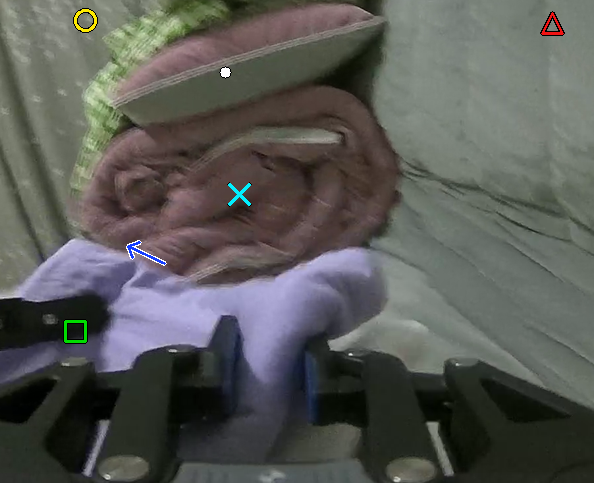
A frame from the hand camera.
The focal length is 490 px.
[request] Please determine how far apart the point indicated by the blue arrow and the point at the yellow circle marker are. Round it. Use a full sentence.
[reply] The distance separating the point indicated by the blue arrow and the point at the yellow circle marker is roughly 175 centimeters.
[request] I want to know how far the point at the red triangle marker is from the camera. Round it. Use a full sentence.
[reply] The point at the red triangle marker sits 35 centimeters from the camera.
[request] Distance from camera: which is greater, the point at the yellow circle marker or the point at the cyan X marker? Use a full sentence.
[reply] Of the pair the point at the yellow circle marker and the point at the cyan X marker, the one farther out is the point at the yellow circle marker.
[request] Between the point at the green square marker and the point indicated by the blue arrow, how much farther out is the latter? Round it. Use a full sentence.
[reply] Along the optical axis, the point indicated by the blue arrow is offset behind the point at the green square marker by 55 centimeters.
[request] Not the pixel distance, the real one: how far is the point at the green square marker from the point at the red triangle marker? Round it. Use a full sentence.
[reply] As the crow flies, the point at the green square marker to the point at the red triangle marker is 42 centimeters.
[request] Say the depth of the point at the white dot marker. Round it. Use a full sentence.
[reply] The point at the white dot marker is at a depth of 68 centimeters.
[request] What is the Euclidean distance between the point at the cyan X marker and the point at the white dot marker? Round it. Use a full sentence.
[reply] The point at the cyan X marker and the point at the white dot marker are 19 centimeters apart.
